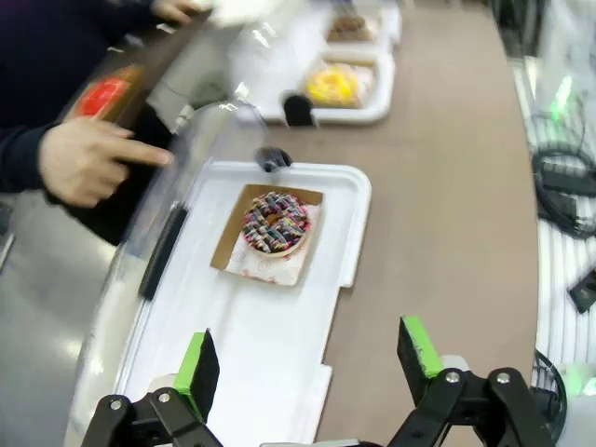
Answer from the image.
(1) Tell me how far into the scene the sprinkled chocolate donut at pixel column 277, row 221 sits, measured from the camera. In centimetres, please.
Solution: 46 cm
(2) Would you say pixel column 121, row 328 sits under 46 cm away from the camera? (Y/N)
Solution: Y
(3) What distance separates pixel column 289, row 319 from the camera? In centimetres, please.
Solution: 42 cm
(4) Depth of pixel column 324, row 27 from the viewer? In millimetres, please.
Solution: 700 mm
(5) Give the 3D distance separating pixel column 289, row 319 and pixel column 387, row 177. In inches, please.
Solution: 10 in
